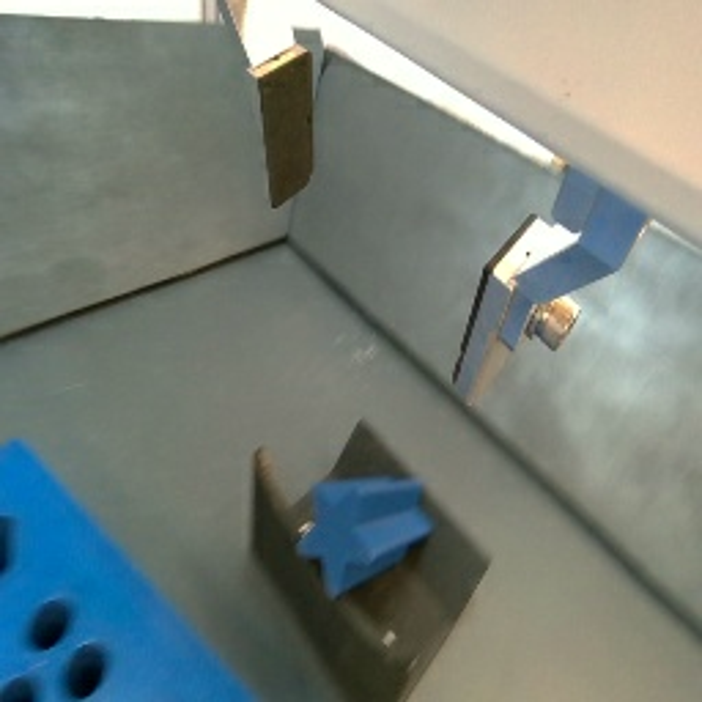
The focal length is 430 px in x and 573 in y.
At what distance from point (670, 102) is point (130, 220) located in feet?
1.52

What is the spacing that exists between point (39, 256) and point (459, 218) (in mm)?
408

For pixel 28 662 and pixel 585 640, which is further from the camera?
pixel 585 640

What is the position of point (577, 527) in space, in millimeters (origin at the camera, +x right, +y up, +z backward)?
(195, -109, -355)

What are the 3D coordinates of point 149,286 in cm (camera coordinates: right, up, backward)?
(-20.4, 5.3, -45.2)

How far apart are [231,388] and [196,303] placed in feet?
0.35

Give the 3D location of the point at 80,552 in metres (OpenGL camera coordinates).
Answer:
(-0.137, -0.078, -0.222)

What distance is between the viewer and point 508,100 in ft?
0.24

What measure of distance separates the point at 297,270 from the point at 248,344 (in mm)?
127

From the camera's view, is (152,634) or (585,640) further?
(585,640)

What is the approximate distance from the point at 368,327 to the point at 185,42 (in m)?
0.32

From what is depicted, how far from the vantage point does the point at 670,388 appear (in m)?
0.35

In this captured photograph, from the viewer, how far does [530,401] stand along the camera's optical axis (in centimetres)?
39.0

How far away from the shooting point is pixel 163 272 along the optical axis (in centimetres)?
45.1

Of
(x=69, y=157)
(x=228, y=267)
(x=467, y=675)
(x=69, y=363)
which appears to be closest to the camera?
(x=467, y=675)

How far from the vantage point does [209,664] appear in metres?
0.20

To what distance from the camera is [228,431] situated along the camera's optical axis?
1.159 feet

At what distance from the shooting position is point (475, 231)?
0.45 meters

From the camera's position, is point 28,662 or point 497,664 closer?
point 28,662

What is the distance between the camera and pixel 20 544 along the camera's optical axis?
8.64 inches

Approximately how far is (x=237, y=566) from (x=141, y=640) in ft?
0.29

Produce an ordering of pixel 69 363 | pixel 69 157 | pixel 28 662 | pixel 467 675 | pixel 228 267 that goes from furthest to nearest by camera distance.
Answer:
pixel 228 267 → pixel 69 157 → pixel 69 363 → pixel 467 675 → pixel 28 662

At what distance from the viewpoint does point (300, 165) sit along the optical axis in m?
0.15
